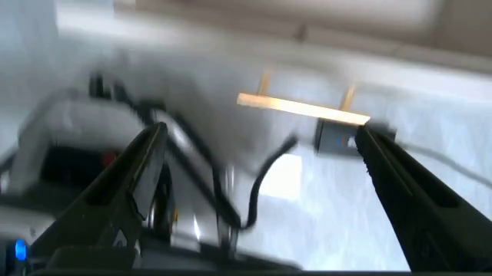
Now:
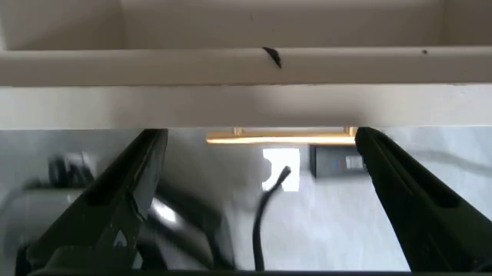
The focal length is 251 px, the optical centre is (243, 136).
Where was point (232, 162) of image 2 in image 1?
[244, 123]
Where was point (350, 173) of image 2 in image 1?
[349, 153]
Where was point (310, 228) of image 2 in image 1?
[304, 201]
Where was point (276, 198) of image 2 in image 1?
[277, 167]
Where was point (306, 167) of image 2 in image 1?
[310, 140]
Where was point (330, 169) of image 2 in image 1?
[332, 144]
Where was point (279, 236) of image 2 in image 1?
[273, 204]
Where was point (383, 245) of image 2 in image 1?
[370, 232]
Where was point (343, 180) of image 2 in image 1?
[342, 159]
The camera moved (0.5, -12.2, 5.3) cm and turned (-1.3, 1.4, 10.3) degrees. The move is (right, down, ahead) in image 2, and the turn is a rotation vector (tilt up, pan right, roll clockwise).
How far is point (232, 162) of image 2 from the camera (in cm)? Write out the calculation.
In image 1: (244, 123)
Lens distortion: small
With the camera's turn undone = (244, 123) rotated by (1.3, -1.4, -10.3) degrees = (235, 118)
Disparity in y = 118 − 162 = -44 px
Pixels from centre = 118 − 136 = -18 px
Depth = (focal length × move down − pixels from centre × move ahead) / disparity = (251 × (-12.2) − (-18) × 5.3) / (-44) = (-3062.2 − (-95.4)) / (-44) = -2966.8 / (-44) = 67.4 cm
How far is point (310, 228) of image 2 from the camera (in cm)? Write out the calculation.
In image 1: (304, 201)
Lens distortion: small
With the camera's turn undone = (304, 201) rotated by (1.3, -1.4, -10.3) degrees = (307, 183)
Disparity in y = 183 − 228 = -45 px
Pixels from centre = 183 − 136 = 47 px
Depth = (focal length × move down − pixels from centre × move ahead) / disparity = (251 × (-12.2) − 47 × 5.3) / (-45) = (-3062.2 − 249.1) / (-45) = -3311.3 / (-45) = 73.6 cm
